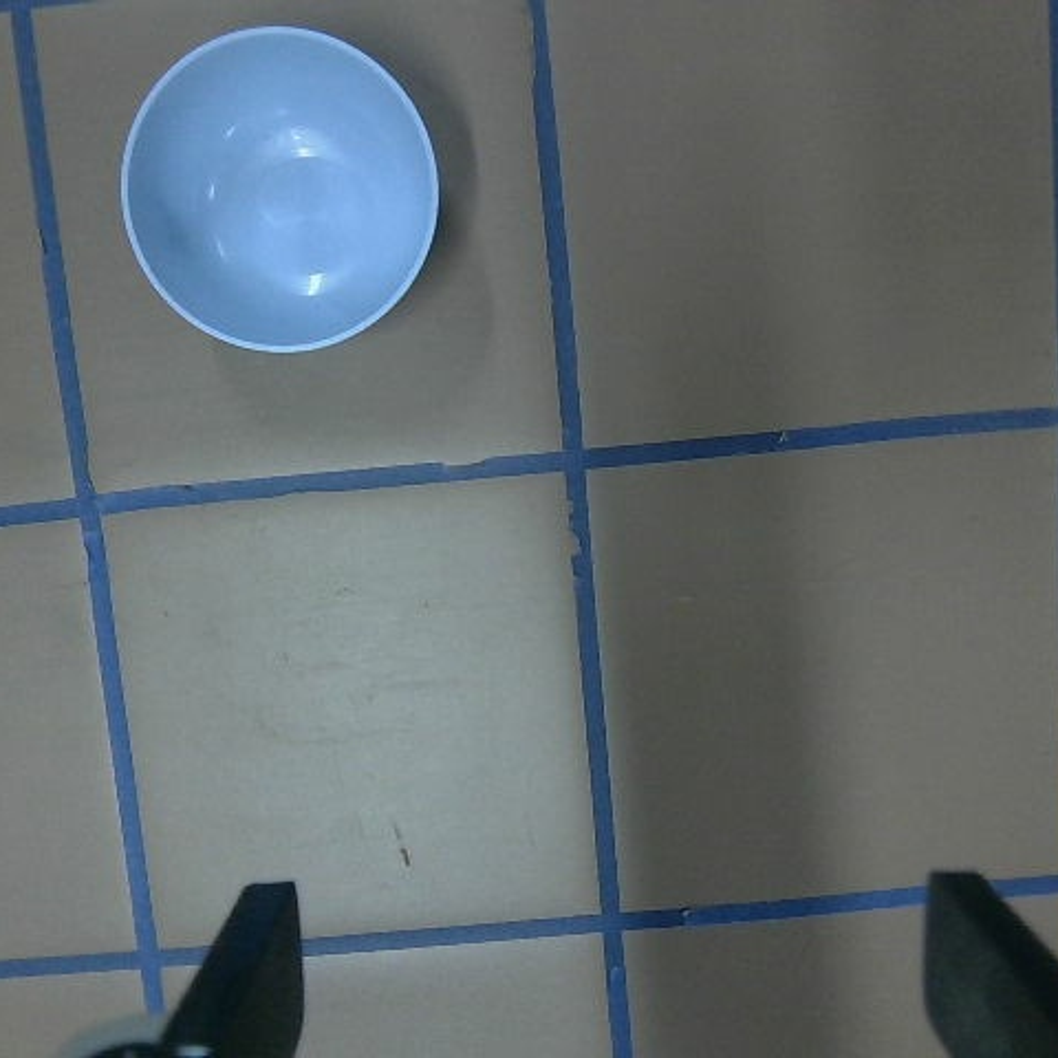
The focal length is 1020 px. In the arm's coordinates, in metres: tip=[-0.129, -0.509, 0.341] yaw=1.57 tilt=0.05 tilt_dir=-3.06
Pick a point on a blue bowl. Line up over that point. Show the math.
Blue bowl: pixel (278, 155)
Spot straight below the gripper: (560, 600)
Gap right in the image ≈ -0.125 m
Gap up in the image ≈ 0.214 m
Image right, in the arm's axes = (cos(yaw), sin(yaw)) = (cos(1.57), sin(1.57)) = (0.001, 1.000)
Image up, in the arm's axes = (-sin(yaw), cos(yaw)) = (-1.000, 0.001)
Move = gap right * image right + gap up * image up = -0.125 * (0.001, 1.000) + 0.214 * (-1.000, 0.001) = (-0.214, -0.125) m
New position = tip + move = (-0.129, -0.509) + (-0.214, -0.125) = (-0.343, -0.634) m
Distance to move = sqrt((-0.214)^2 + (-0.125)^2) = 0.248 m
Lined up to begin with (within 0.02 m)? 0.248 >= 0.02, so no
